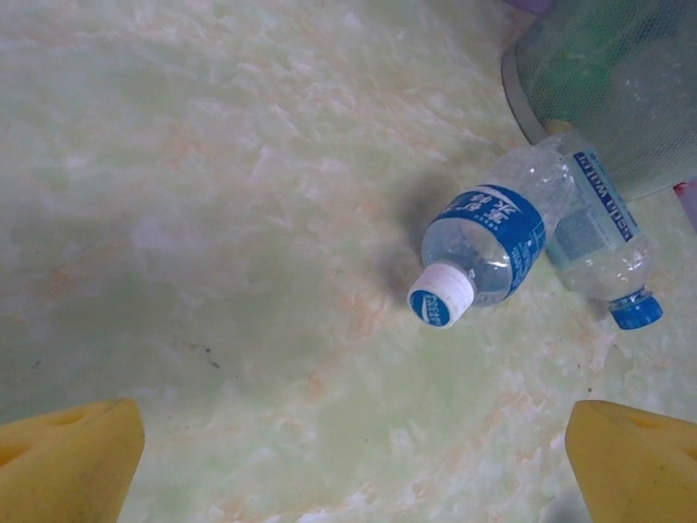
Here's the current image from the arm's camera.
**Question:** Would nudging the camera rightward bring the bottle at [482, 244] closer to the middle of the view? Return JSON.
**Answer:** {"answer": "yes"}

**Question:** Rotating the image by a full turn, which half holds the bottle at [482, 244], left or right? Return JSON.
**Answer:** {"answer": "right"}

